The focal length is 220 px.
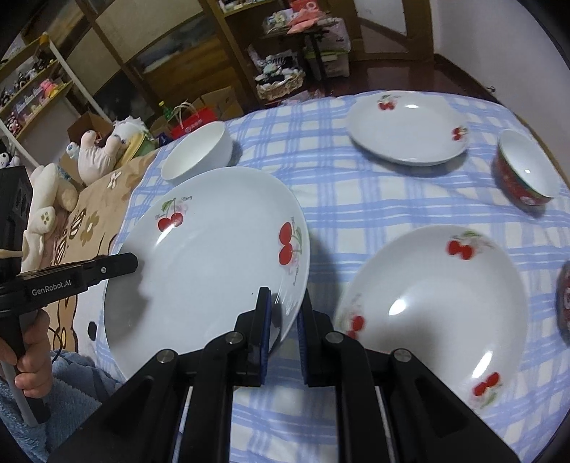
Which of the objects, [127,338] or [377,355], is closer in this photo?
[377,355]

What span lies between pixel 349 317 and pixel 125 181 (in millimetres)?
629

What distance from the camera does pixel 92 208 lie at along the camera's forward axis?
523 millimetres

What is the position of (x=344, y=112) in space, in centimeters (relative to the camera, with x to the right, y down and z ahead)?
(10.0, -20.1, 33.0)

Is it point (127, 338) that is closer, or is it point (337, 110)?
point (127, 338)

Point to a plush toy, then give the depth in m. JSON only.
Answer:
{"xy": [99, 151], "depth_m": 0.632}

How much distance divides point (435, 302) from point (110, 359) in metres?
0.434

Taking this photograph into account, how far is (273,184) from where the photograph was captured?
152mm

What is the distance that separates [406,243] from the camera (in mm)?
166

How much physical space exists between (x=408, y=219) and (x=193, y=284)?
0.674ft

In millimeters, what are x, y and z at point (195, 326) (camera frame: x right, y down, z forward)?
(-65, 68, 142)

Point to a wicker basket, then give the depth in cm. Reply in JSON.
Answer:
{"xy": [279, 86], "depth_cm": 102.2}

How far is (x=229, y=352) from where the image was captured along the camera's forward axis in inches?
2.67

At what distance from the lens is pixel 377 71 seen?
1.242m

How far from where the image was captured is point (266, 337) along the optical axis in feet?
0.271

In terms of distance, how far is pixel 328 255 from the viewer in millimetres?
219

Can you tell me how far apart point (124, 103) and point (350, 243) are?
77.88 inches

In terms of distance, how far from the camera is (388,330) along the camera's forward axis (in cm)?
16.3

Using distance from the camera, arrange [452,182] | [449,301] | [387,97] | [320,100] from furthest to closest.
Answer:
[320,100], [387,97], [452,182], [449,301]
